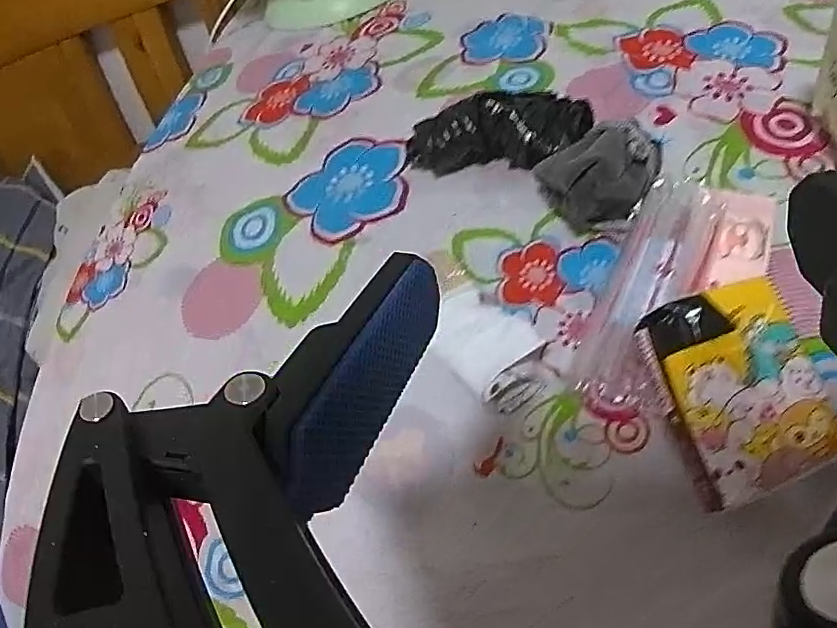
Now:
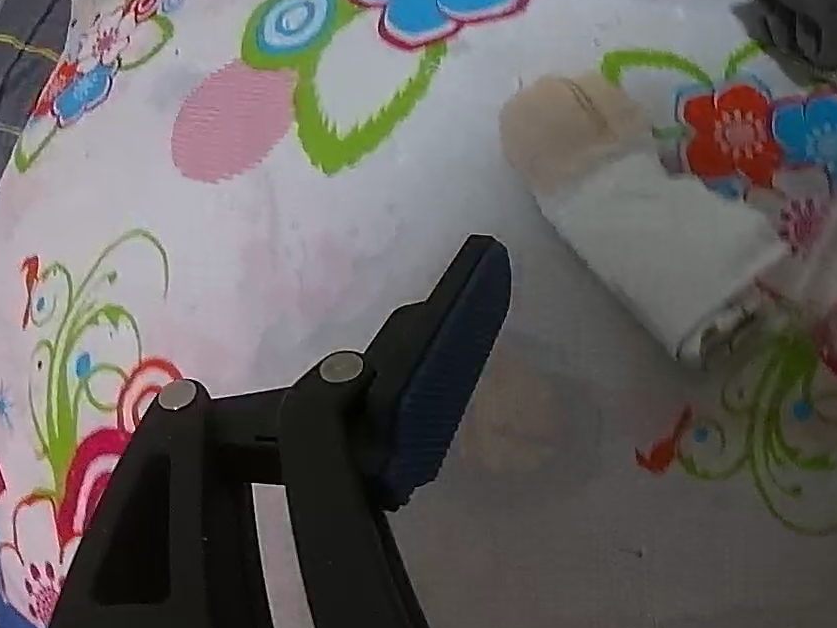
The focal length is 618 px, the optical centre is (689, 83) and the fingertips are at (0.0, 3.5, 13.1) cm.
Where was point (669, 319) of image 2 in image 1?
[482, 386]
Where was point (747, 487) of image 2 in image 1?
[537, 482]
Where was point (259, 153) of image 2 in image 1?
[243, 318]
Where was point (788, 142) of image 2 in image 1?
[568, 276]
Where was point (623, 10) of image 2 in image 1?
[466, 201]
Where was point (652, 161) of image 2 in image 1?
[473, 298]
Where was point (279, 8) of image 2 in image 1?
[242, 221]
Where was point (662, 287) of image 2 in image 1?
[481, 370]
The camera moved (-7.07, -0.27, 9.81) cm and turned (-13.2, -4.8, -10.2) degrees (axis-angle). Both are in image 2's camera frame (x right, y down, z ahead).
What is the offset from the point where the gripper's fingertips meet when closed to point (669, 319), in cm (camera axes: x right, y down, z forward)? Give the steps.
In image 1: (482, 386)
Lens distortion: too large to triangulate
Depth ≈ 12.5 cm
Right of the camera ≈ -0.4 cm
Down from the camera ≈ 5.0 cm
Offset = (right, down, depth) - fingertips = (-0.4, 5.0, 12.5) - (0.0, 3.5, 13.1) = (-0.4, 1.5, -0.6) cm
Between the fingers? maybe
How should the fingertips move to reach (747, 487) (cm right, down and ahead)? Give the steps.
In image 1: (537, 482)
Lens distortion: too large to triangulate
Depth ≈ 11.4 cm
Right of the camera ≈ 1.3 cm
Down from the camera ≈ 8.9 cm
Offset = (right, down, depth) - fingertips = (1.3, 8.9, 11.4) - (0.0, 3.5, 13.1) = (1.3, 5.4, -1.7) cm
Between the fingers? no
